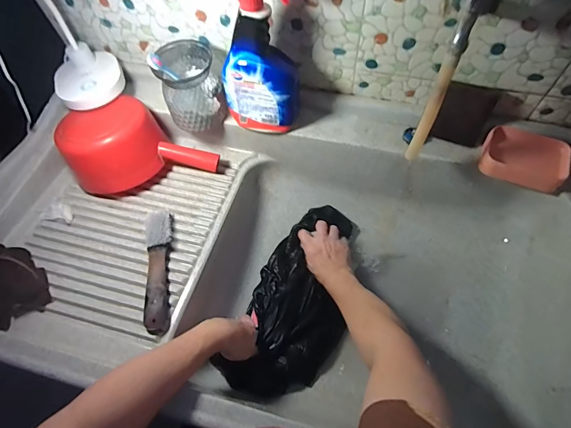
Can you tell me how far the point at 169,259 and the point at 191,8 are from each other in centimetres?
41.8

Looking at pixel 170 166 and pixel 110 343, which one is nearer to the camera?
pixel 110 343

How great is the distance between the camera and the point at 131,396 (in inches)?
14.87

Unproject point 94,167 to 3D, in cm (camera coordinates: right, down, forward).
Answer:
(-32.7, -8.1, 60.7)

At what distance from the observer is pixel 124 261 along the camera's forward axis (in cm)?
59.1

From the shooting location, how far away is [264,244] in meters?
0.733

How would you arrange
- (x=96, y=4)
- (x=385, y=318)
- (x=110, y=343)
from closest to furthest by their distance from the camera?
(x=385, y=318)
(x=110, y=343)
(x=96, y=4)

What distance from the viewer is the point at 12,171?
633mm

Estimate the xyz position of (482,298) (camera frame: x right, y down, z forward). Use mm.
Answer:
(364, 156, 646)

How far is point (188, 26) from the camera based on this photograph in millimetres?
620

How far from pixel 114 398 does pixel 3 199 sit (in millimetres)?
459

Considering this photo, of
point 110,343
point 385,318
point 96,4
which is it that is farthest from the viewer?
point 96,4

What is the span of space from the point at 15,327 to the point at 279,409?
1.404ft

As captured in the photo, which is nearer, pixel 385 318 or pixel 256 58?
pixel 385 318

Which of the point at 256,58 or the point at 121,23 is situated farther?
the point at 121,23

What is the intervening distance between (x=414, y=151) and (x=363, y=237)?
0.253m

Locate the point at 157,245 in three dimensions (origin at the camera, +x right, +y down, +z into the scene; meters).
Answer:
(-0.209, 0.052, 0.578)

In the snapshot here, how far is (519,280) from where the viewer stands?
0.621 metres

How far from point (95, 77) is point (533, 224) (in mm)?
845

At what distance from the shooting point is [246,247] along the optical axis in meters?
0.717

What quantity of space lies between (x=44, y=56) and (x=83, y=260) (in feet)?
1.420

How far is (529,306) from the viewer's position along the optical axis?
23.03 inches

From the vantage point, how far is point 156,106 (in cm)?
70.9
